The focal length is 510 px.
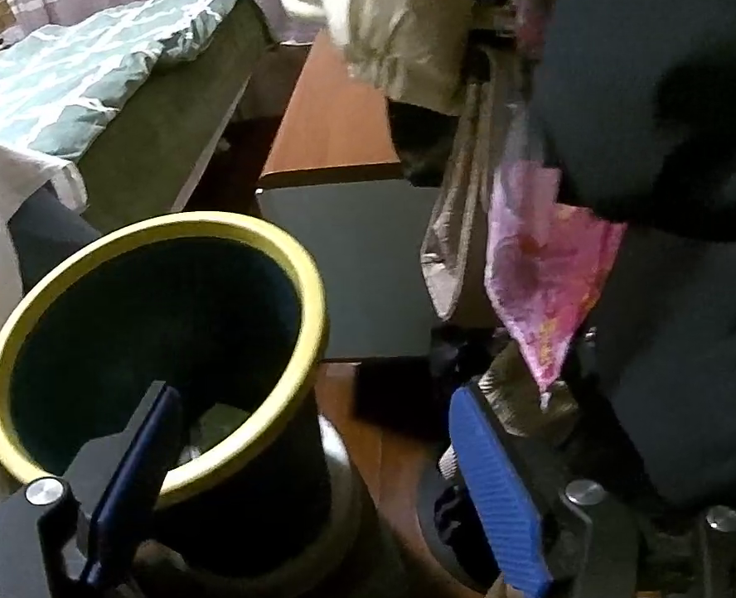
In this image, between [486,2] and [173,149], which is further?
[173,149]

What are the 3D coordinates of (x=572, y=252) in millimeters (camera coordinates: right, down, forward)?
(88, -19, 205)

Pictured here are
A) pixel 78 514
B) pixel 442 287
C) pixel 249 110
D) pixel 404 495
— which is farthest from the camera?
pixel 249 110

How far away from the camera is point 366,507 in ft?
1.716

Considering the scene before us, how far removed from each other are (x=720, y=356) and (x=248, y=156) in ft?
6.559

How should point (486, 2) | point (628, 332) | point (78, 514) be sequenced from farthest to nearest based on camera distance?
point (486, 2)
point (628, 332)
point (78, 514)

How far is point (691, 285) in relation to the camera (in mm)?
139

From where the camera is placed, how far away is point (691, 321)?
0.463 ft

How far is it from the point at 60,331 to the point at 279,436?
0.713 feet

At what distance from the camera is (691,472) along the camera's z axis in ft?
0.475

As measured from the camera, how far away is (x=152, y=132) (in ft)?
3.838

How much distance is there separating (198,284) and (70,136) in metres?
0.729

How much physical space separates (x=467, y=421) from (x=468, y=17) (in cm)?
22.5

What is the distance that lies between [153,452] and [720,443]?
16.3 centimetres

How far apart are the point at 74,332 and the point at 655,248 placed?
0.389 meters

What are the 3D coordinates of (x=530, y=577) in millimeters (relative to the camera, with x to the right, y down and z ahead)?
(26, 43, 67)

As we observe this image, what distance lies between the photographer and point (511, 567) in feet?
0.242

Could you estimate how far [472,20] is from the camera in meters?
0.245

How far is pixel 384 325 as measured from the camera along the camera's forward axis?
80.2 cm

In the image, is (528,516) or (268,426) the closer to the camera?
(528,516)

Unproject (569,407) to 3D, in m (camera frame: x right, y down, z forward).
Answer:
(0.144, 0.078, 0.337)

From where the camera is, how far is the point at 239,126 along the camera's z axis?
7.003 ft

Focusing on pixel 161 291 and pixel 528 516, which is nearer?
pixel 528 516
